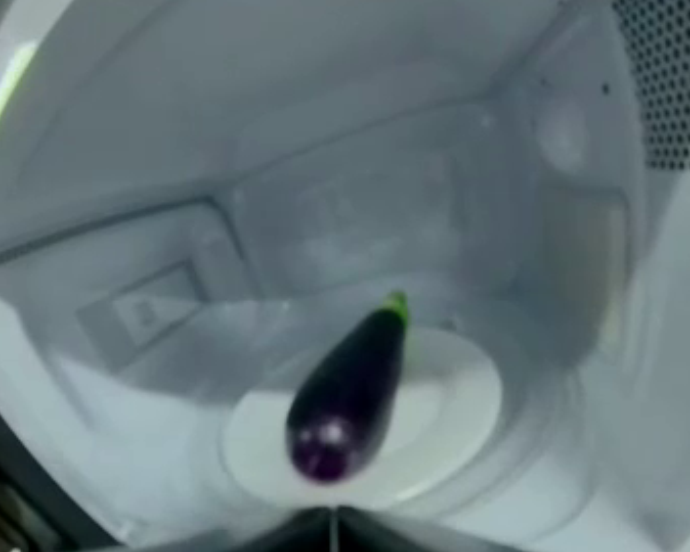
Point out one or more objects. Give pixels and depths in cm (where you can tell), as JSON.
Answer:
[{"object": "open microwave", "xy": [674, 213]}, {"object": "white turntable plate", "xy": [467, 414], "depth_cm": 13.5}, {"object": "dark purple eggplant", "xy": [347, 393]}]

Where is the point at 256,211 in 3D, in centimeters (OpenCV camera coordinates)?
(-8.9, -6.8, 31.6)

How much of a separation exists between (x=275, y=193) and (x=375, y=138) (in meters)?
0.108

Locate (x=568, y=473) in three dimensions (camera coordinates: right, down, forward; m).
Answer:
(0.088, 0.070, 0.088)

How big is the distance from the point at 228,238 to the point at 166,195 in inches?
3.59

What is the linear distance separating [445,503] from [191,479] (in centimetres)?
14.3

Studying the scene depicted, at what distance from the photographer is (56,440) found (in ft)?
0.386

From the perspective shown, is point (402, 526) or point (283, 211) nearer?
point (402, 526)

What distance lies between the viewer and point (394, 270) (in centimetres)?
28.8

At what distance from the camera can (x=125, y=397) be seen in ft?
0.583

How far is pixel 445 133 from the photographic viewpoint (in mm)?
237

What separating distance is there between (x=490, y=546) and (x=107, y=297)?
0.842ft

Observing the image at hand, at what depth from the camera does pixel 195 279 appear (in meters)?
0.278

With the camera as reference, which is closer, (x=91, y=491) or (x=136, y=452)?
(x=91, y=491)

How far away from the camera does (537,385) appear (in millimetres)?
135

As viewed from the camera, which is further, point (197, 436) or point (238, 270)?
point (238, 270)

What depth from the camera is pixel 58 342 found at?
0.144 m

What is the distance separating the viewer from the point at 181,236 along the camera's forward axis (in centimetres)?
26.9
